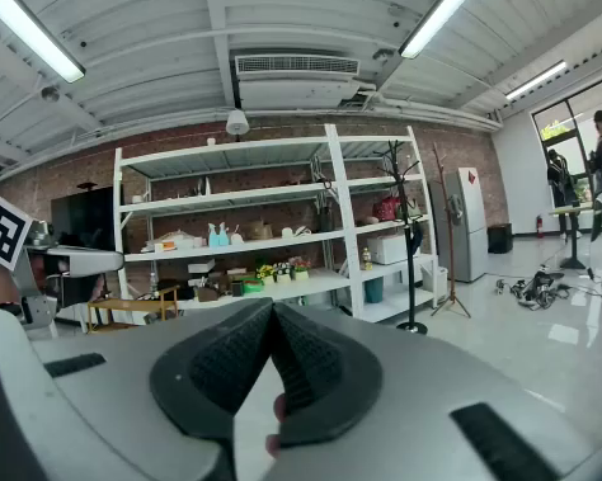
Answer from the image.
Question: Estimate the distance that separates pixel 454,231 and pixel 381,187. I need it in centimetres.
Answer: ~117.8 centimetres

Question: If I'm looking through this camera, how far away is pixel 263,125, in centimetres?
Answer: ~205.9 centimetres

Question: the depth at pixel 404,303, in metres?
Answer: ~1.893 metres

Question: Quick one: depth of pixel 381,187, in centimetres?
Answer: ~230.9 centimetres

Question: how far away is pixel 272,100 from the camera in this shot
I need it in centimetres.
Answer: ~179.9 centimetres

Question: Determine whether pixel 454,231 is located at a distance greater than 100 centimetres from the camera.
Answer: Yes

